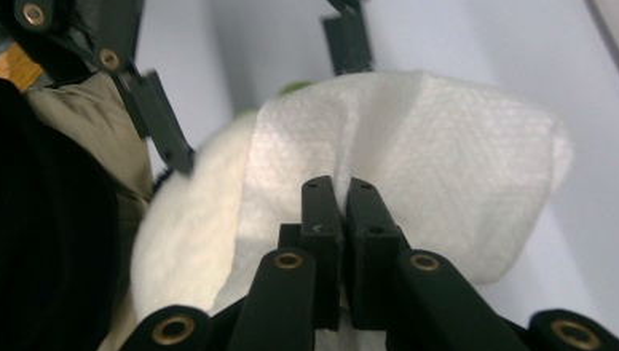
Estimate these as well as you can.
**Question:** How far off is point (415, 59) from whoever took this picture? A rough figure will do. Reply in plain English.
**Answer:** About 0.25 m from the camera.

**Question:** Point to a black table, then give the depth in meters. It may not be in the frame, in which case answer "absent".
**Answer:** absent

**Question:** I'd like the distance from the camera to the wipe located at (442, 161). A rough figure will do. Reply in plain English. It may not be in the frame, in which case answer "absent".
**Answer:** The wipe located at (442, 161) sits about 0.10 m away.

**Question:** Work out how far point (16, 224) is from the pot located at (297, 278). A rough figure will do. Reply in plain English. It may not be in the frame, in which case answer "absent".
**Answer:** absent

